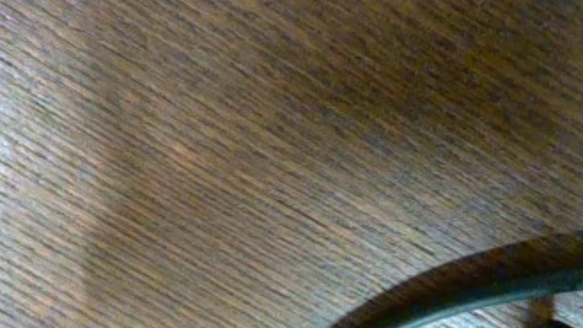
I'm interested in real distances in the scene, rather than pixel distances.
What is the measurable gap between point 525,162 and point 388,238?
0.025 m

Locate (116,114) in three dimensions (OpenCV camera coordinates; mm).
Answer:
(-30, -8, 96)

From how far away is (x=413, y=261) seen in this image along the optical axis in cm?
9.8

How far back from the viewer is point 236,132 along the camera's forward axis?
0.309 ft

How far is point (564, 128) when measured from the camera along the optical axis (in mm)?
88

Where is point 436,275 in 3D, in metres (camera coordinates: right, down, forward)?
(0.024, 0.019, 0.098)

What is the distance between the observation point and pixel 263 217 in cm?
9.9

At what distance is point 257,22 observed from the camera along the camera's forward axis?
88 mm

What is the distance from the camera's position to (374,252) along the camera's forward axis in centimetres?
9.8

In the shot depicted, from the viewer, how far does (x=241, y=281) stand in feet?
0.339

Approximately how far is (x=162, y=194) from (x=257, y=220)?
0.017m

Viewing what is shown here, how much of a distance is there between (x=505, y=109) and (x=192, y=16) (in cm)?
5.0

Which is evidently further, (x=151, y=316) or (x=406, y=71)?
(x=151, y=316)

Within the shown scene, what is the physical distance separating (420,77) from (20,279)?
3.27 inches

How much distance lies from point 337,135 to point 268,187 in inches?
0.58

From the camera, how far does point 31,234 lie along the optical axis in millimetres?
106

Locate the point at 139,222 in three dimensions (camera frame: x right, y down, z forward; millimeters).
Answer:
(-27, 10, 102)

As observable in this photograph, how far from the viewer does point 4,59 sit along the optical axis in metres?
0.095

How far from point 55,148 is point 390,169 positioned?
0.189 ft
